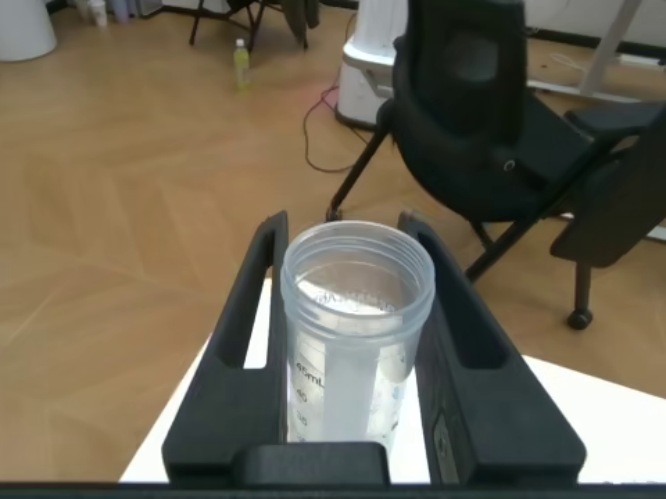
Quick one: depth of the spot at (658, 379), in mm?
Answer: 1137 mm
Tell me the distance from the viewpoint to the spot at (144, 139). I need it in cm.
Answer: 168.5 cm
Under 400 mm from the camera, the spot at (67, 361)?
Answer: no
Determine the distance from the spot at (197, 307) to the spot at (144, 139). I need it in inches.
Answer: 33.9 in
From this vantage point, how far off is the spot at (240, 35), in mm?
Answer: 2413 mm
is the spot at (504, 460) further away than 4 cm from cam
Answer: yes
